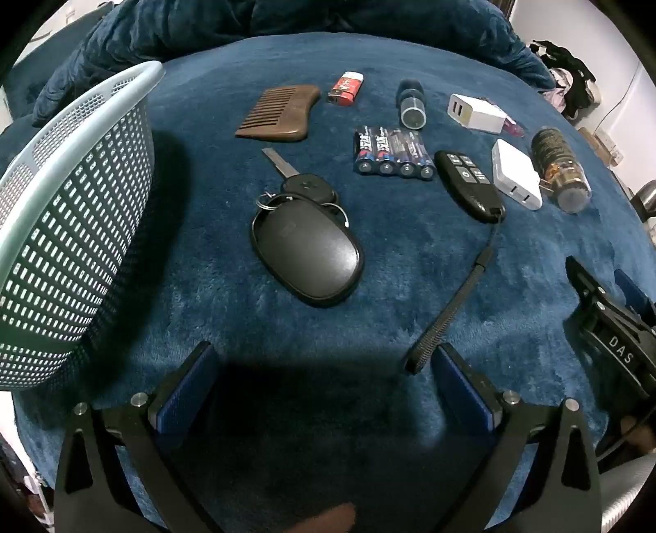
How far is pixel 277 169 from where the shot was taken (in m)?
0.149

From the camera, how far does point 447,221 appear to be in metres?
0.138

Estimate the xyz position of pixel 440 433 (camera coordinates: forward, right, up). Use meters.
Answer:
(0.090, 0.052, -0.073)

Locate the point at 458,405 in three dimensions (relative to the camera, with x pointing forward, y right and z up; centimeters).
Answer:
(7.5, 4.9, -4.9)

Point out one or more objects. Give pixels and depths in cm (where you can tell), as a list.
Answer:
- small bottle (412,105): 16.3 cm
- blue bed (287,349): 10.4 cm
- black pouch (308,263): 10.9 cm
- comb (279,115): 16.9 cm
- pale basket (70,230)
- remote (468,185): 13.8 cm

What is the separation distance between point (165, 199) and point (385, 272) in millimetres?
145

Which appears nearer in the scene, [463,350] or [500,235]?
[463,350]

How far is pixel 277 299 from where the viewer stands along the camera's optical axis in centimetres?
11.4

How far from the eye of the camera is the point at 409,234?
13.2 cm

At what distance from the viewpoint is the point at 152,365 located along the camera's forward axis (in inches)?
3.71

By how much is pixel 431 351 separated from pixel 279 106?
208mm

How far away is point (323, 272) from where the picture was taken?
108 mm

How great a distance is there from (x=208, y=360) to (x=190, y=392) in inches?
0.69

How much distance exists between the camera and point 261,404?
93 mm

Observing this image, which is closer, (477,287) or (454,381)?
(454,381)

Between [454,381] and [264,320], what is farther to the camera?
[264,320]

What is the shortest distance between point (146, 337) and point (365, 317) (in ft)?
0.357

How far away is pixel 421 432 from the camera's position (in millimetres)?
90
